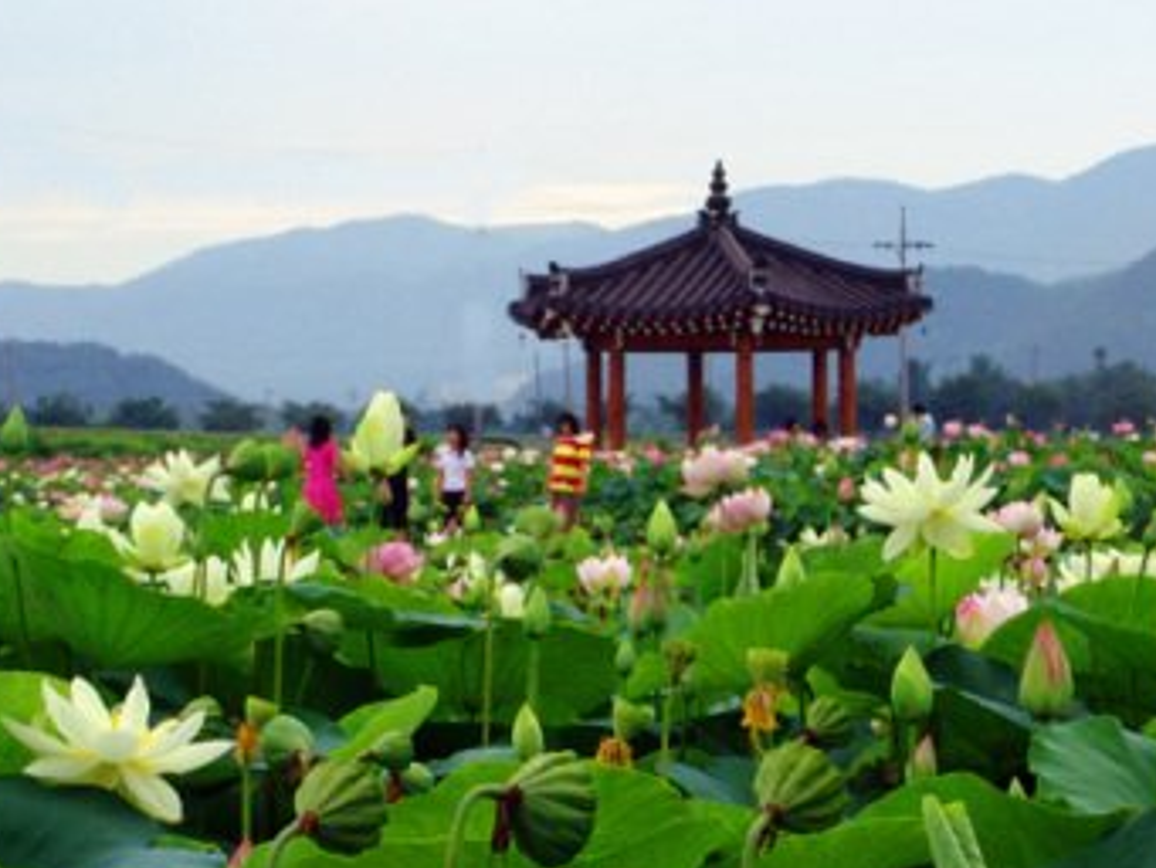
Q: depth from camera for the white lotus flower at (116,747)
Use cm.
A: That's 304.5 cm.
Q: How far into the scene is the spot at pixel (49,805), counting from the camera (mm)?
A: Estimated at 3102 mm.
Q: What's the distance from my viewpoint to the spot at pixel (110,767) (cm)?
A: That's 306.4 cm.
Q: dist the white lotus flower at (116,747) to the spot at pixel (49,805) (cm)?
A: Straight line: 10.7 cm.
